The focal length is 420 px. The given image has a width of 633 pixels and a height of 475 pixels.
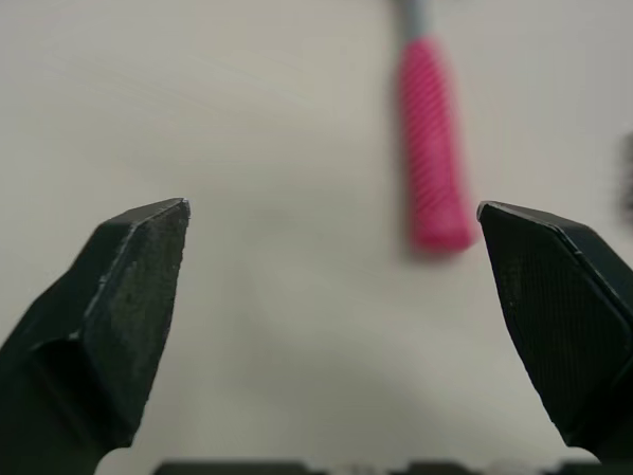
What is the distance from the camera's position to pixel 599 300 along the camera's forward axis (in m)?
0.060

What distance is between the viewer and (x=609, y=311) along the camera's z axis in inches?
2.30

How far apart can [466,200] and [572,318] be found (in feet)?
0.356

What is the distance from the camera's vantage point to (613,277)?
6.1cm

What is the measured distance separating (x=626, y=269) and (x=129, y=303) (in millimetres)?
78

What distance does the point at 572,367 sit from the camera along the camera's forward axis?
0.216ft

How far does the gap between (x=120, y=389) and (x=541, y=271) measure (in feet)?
0.239

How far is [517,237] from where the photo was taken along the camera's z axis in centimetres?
8.2

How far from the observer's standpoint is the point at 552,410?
0.071 metres

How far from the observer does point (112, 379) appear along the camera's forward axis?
0.200ft

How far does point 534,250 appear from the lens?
0.076m

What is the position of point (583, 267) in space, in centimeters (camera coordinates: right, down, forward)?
(4.1, 0.5, 6.4)

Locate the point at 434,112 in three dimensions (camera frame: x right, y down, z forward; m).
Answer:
(0.052, -0.055, 0.184)

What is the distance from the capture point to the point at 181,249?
0.095 metres

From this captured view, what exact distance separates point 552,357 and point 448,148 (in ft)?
0.395

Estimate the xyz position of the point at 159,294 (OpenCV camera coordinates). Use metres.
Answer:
(-0.030, 0.011, 0.079)

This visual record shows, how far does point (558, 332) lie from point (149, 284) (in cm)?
7.1
